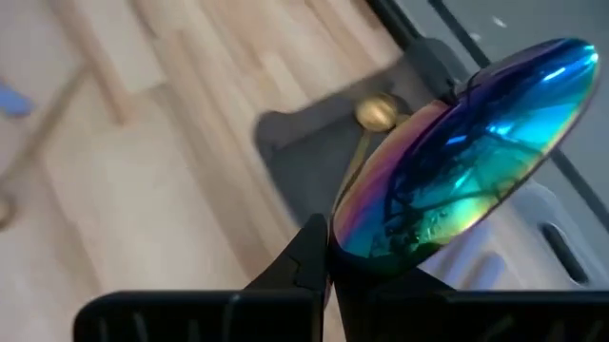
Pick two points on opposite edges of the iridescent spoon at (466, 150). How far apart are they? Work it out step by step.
Real size: about 2.7 cm
Opposite edges: (433, 103), (502, 200)
Size in the image = sqrt((502 - 433)^2 + (200 - 103)^2) = 119 px
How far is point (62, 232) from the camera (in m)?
0.267
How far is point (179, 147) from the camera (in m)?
0.300
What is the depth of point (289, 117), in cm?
32.2
